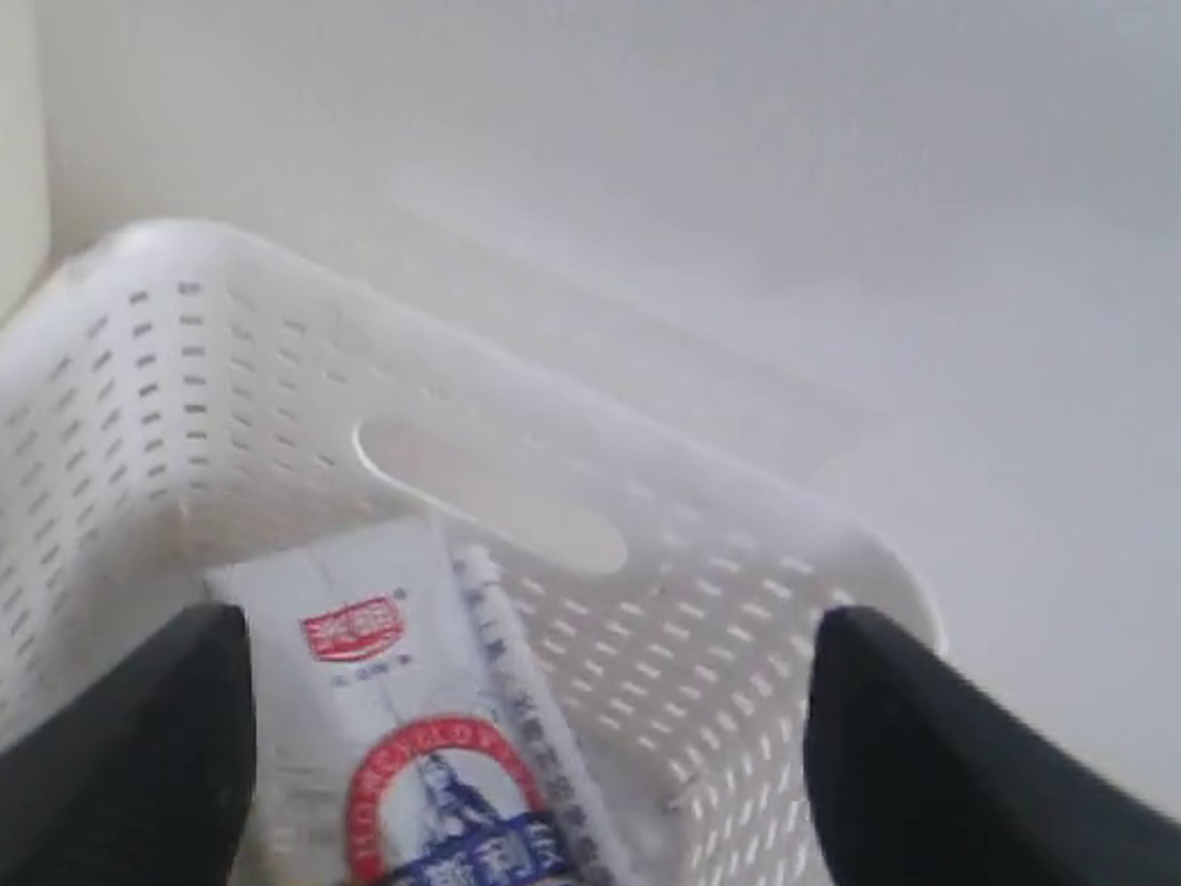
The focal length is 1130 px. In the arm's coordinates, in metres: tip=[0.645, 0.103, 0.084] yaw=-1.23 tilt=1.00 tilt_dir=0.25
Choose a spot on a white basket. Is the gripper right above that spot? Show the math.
White basket: pixel (177, 399)
Going straight down, the gripper lands at: (461, 844)
Gap right in the picture ≈ -0.056 m
Gap up in the picture ≈ 0.074 m
Picture right, in the arm's axes = (cos(yaw), sin(yaw)) = (cos(-1.23), sin(-1.23)) = (0.334, -0.942)
Picture up, in the arm's axes = (-sin(yaw), cos(yaw)) = (0.942, 0.334)
Move = gap right × picture right + gap up × picture up = -0.056 × (0.334, -0.942) + 0.074 × (0.942, 0.334) = (0.051, 0.077) m
Goal = tip + move = (0.645, 0.103) + (0.051, 0.077) = (0.696, 0.180) m
Length of the move = √(0.051² + 0.077²) = 0.092 m
Lined up (within 0.02 m)? 0.092 ≥ 0.02, so no
